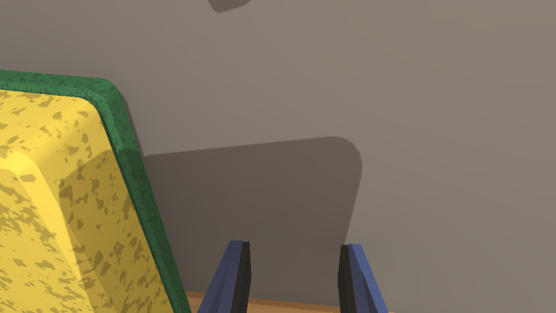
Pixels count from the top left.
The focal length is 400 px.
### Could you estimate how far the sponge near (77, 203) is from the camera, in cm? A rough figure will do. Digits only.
7

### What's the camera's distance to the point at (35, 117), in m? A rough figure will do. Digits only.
0.06

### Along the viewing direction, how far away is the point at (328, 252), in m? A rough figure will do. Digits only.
0.09

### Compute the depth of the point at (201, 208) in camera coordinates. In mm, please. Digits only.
93

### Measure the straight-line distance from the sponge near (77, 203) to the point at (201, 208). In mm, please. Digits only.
31

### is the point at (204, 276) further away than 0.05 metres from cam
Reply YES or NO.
YES.

